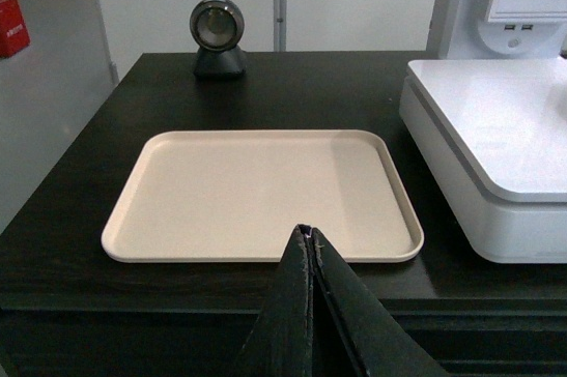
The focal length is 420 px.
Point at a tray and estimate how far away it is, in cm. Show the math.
Pixel: (208, 196)
Opposite edges: (120, 196), (406, 196)
Span in the image = 406 - 120 = 286 px
True span ≈ 30.0 cm
Depth = focal length · true span / span in the image = 420 · 30.0 / 286 = 44.1 cm
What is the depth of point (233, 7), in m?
0.692
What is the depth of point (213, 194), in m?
0.462
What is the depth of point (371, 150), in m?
0.521
